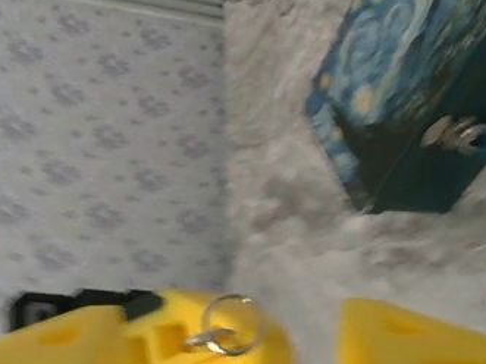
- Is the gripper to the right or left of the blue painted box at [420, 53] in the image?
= left
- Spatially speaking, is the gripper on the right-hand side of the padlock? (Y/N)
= N
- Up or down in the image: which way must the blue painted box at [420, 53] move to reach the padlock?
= down
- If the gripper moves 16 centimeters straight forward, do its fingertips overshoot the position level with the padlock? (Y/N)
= N
